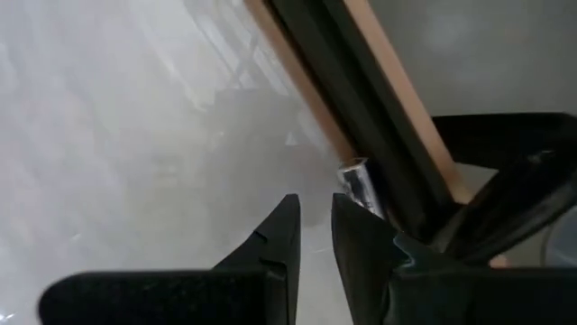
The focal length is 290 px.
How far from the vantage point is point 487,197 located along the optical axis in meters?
0.110

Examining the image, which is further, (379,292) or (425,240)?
(425,240)

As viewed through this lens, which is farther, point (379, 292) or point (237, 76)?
point (237, 76)

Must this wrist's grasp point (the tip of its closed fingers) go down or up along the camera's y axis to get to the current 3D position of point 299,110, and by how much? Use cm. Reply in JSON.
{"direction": "up", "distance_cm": 4.1}

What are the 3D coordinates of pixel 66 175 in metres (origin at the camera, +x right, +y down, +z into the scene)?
(-0.089, 0.005, 0.118)

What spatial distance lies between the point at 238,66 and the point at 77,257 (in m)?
0.104

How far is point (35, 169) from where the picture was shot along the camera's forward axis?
117 millimetres

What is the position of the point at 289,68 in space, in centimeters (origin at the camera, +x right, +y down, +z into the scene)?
(0.2, -4.0, 12.4)

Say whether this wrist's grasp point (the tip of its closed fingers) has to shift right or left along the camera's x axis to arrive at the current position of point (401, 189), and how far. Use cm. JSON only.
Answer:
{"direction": "right", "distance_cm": 3.7}

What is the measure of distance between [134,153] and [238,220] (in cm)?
5.1

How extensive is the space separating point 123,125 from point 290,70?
7.2cm

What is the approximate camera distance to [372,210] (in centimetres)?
12.3

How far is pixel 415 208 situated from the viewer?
0.405ft

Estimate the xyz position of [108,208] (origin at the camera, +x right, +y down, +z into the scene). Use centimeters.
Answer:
(-7.4, 1.9, 12.2)

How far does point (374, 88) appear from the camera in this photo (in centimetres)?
11.3

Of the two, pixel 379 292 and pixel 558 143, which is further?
pixel 558 143

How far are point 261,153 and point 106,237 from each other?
7.4 cm

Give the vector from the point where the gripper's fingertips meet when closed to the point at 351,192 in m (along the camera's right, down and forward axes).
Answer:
(0.017, -0.006, 0.017)

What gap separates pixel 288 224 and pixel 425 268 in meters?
0.035

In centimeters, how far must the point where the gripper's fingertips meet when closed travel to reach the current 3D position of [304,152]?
3.1

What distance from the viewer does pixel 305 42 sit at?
0.115 meters

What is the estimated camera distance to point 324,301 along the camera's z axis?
0.139m

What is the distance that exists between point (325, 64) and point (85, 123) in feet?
0.322

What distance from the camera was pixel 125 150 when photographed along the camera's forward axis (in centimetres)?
12.0

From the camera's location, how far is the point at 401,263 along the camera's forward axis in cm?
6.2
